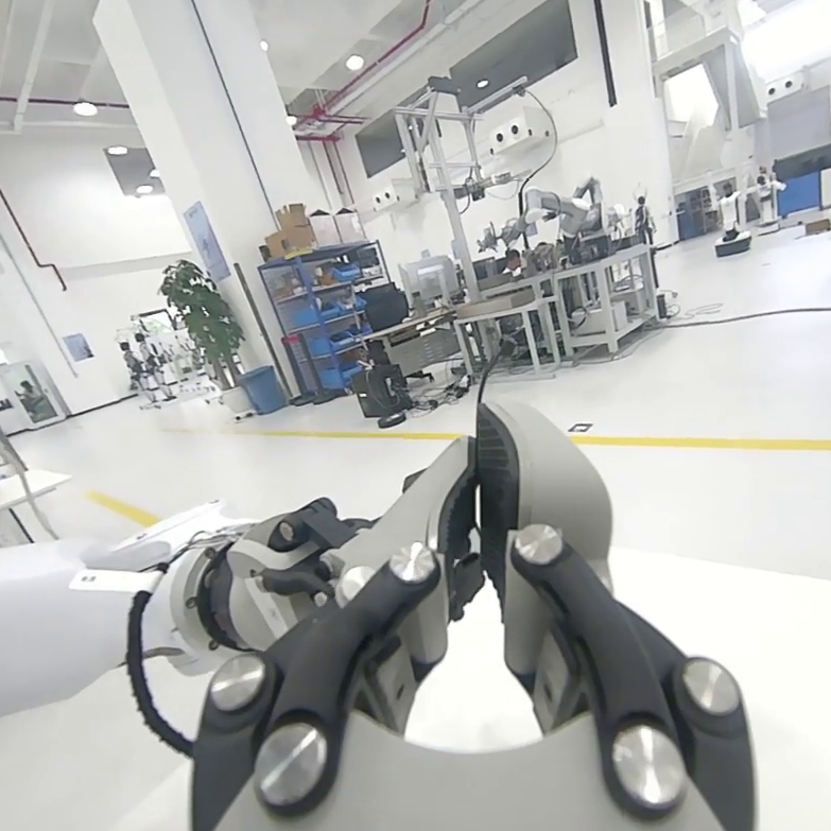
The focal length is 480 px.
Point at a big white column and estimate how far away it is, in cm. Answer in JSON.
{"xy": [179, 44], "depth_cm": 362.7}
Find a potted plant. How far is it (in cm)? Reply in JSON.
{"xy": [189, 292], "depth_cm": 439.7}
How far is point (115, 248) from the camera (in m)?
6.449
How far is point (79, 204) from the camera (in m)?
6.205
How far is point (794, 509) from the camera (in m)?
1.554
